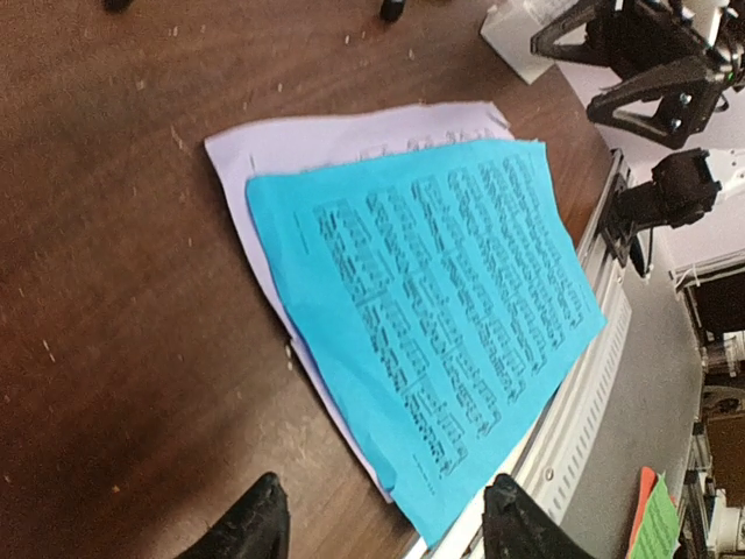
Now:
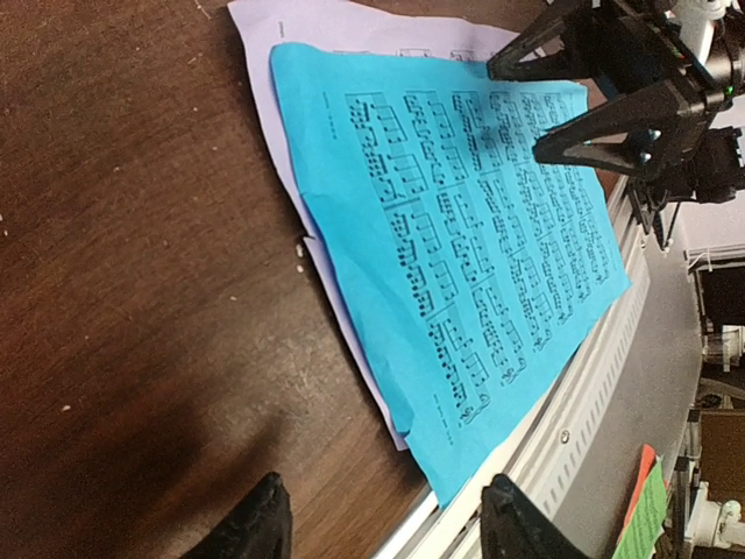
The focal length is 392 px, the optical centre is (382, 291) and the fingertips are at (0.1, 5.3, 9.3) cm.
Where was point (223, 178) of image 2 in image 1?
[220, 299]
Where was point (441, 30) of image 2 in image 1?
[398, 122]
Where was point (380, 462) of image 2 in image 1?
[372, 514]
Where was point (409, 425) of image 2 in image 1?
[393, 482]
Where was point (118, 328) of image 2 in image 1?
[151, 426]
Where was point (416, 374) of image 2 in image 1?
[395, 440]
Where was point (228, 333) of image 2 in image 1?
[238, 423]
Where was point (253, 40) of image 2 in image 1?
[229, 177]
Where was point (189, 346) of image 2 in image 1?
[208, 436]
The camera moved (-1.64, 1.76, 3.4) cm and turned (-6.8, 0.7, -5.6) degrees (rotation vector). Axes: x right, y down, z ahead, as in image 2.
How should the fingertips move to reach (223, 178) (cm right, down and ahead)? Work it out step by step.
In image 1: (220, 299)
Lens distortion: too large to triangulate
Depth by eye ≈ 12.9 cm
Right of the camera ≈ -5.7 cm
Down from the camera ≈ -4.0 cm
Offset = (right, down, depth) - fingertips = (-5.7, -4.0, 12.9) - (0.1, 5.3, 9.3) = (-5.8, -9.3, 3.6) cm
Between the fingers? no
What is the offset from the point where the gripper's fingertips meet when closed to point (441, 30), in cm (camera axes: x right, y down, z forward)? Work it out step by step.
In image 1: (398, 122)
Lens distortion: too large to triangulate
Depth by eye ≈ 20.8 cm
Right of the camera ≈ 3.7 cm
Down from the camera ≈ -16.4 cm
Offset = (right, down, depth) - fingertips = (3.7, -16.4, 20.8) - (0.1, 5.3, 9.3) = (3.6, -21.7, 11.5) cm
Between the fingers? no
